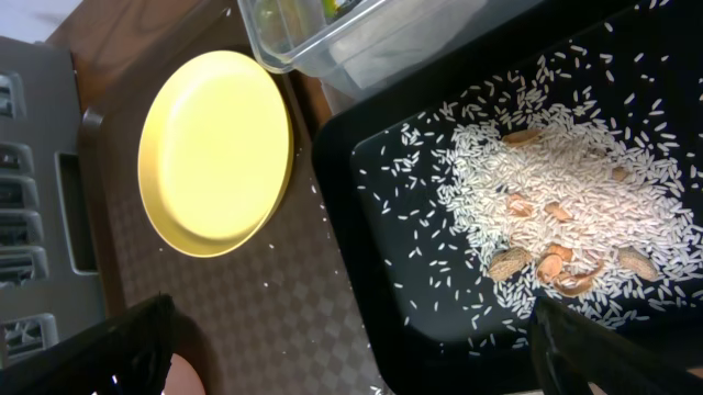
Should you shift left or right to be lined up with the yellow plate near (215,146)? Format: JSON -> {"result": "left"}
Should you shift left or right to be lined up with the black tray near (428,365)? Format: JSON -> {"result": "right"}
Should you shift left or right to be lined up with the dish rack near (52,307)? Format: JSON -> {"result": "left"}
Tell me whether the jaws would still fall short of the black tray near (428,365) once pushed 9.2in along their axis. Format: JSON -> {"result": false}
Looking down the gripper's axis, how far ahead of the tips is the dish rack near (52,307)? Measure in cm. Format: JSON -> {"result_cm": 19.8}
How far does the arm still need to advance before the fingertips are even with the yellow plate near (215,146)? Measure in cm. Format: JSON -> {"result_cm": 24.8}
